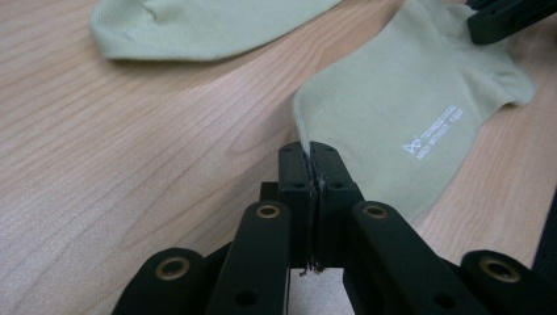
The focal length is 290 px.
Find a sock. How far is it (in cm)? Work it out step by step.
Location: (147, 29)
Endpoints: (91, 30), (292, 30)
Size in pixels = 292 - 91 = 201 px
True size ~ 9.5 cm
Distance = focal length * true size / size in pixels = 290 * 9.5 / 201 = 13.7 cm
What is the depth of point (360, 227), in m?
0.066
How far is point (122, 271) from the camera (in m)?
0.090
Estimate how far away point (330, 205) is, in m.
0.076
